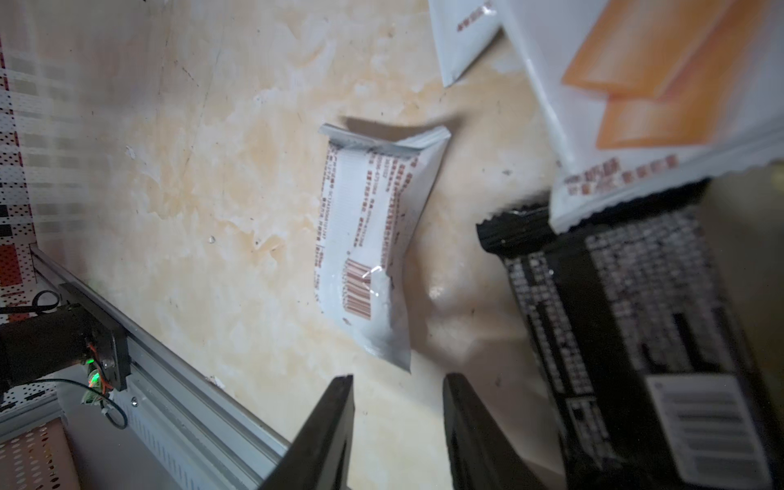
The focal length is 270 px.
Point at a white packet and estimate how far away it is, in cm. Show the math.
Pixel: (466, 23)
Edge pixels: (435, 44), (497, 32)
Size in pixels = sqrt((497 - 435)^2 + (44 - 32)^2) = 63 px
Real size ≈ 2.0 cm
Distance = focal length * real size / size in pixels = 270 * 2.0 / 63 = 8.6 cm
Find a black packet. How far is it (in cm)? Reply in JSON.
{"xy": [665, 415], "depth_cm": 6.5}
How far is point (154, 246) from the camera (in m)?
0.232
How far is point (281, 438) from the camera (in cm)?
17.2
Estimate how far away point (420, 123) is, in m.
0.103
